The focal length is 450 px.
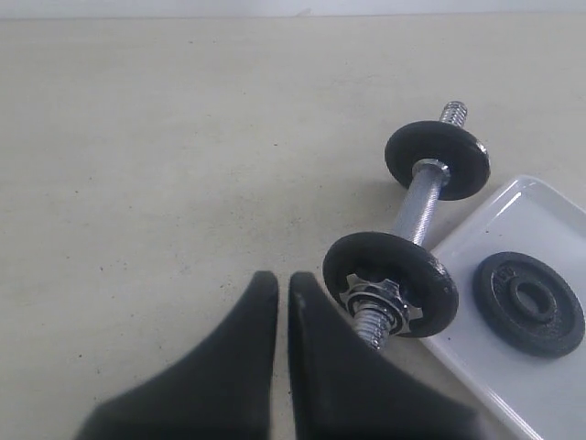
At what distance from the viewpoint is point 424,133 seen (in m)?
0.372

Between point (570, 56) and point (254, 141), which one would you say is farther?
point (570, 56)

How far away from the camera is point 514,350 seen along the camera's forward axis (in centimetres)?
34.9

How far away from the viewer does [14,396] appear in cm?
26.2

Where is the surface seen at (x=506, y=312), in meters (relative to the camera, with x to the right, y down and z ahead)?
(0.167, 0.087, 0.352)

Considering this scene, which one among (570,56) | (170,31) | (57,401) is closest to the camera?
(57,401)

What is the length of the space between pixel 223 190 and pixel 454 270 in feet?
0.691

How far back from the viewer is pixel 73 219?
1.131 feet

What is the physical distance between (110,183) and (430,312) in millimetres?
266

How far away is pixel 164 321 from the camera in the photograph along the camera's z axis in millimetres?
307

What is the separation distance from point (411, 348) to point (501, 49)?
1.742ft

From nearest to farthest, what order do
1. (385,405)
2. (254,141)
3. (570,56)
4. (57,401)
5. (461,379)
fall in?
(385,405), (57,401), (461,379), (254,141), (570,56)

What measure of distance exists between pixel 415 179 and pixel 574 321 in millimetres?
162

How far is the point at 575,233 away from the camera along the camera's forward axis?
44.9cm

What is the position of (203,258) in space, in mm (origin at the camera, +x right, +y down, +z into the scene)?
(-67, 45, 345)

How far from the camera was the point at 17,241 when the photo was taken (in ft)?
1.065

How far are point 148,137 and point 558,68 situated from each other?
605mm

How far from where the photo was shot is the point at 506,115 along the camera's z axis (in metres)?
0.562

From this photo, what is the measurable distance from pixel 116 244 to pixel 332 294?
165 mm

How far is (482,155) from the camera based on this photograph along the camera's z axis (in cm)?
36.4

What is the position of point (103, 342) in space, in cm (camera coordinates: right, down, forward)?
(-12.0, 9.1, 29.1)

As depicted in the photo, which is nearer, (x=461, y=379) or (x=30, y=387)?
(x=30, y=387)

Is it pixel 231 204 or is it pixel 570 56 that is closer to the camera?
pixel 231 204
